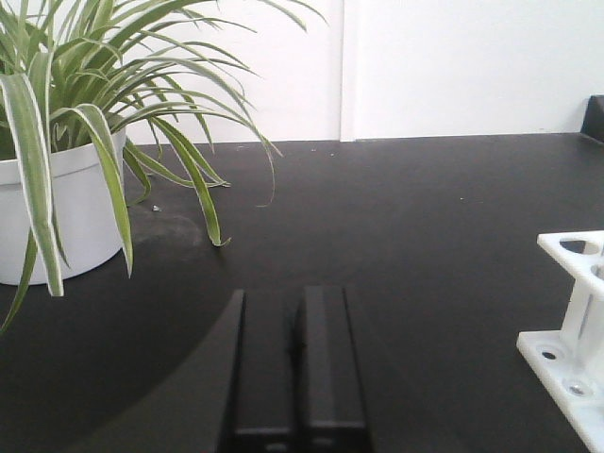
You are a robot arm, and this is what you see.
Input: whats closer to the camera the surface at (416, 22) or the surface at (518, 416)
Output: the surface at (518, 416)
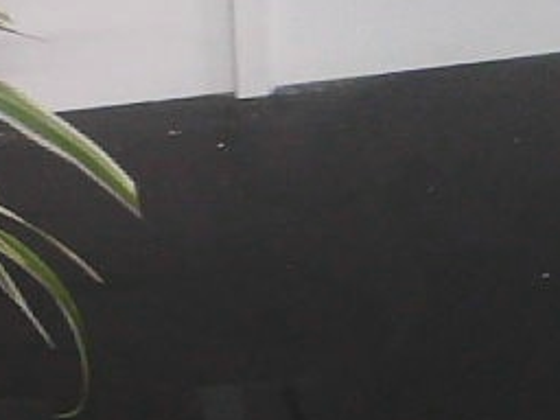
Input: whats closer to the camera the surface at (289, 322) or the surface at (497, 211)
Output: the surface at (289, 322)
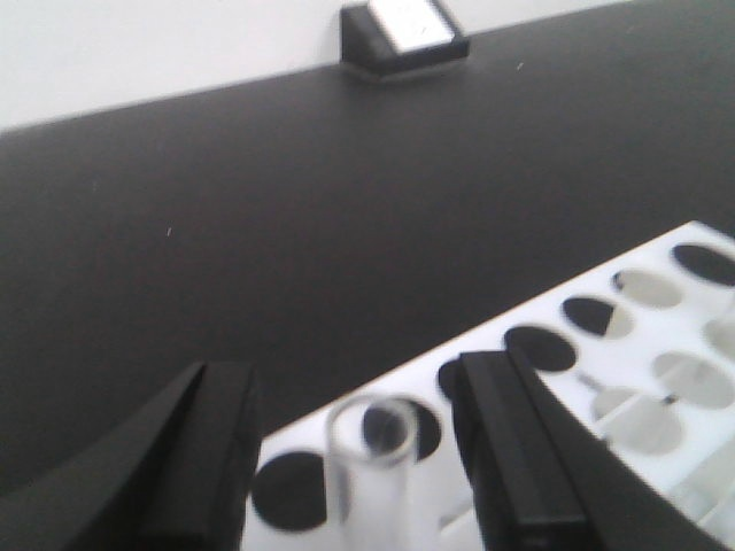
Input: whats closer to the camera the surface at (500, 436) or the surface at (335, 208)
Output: the surface at (500, 436)
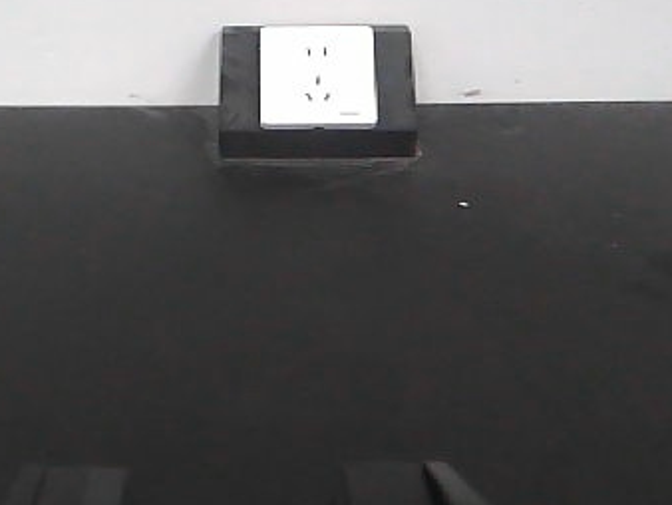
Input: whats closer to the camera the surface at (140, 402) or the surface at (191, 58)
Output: the surface at (140, 402)
